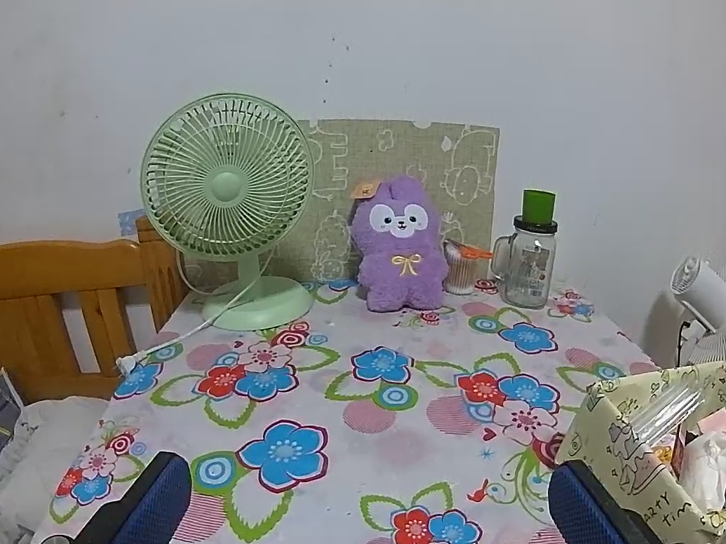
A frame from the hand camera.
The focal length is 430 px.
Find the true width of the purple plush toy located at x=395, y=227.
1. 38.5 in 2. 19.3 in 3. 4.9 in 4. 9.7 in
3
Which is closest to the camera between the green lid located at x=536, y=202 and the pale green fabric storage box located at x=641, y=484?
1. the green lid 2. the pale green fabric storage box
2
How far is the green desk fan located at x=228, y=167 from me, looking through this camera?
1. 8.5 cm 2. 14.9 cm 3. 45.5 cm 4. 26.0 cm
3
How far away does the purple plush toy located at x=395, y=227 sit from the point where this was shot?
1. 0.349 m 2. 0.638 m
2
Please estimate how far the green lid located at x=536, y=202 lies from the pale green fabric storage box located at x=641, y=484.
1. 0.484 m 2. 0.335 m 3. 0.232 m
1
